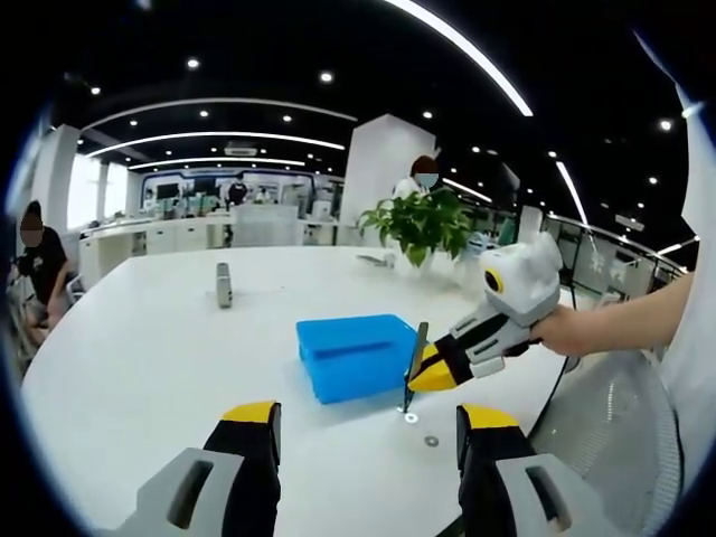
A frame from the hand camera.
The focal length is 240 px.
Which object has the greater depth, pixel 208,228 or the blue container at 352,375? pixel 208,228
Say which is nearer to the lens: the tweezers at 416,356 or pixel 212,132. tweezers at 416,356
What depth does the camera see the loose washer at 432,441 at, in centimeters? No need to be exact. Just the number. 22
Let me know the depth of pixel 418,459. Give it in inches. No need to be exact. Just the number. 8
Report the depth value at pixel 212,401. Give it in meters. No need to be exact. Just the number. 0.21
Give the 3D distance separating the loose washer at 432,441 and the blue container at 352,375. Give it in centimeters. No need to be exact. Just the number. 12
